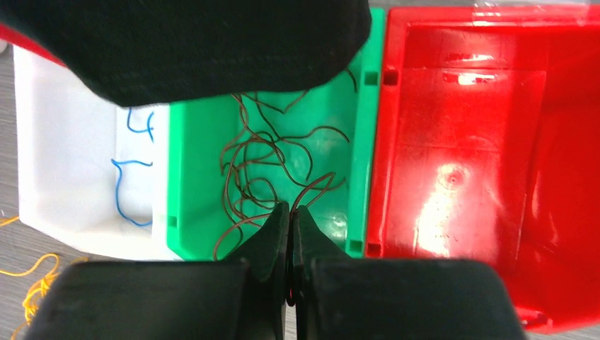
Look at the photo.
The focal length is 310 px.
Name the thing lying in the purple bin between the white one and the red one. That bin is green; it holds brown string.
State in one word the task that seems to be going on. Sorting
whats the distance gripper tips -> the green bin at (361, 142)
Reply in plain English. Straight-line range from the fingertips to the green bin at (361, 142): 5.2 centimeters.
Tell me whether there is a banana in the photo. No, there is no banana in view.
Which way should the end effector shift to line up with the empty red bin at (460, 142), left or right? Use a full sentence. The lateral correction needed for the empty red bin at (460, 142) is to the right.
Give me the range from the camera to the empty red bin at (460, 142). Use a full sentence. The estimated depth of the empty red bin at (460, 142) from the camera is 21.8 centimeters.
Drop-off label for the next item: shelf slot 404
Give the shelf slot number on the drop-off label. Slot 404
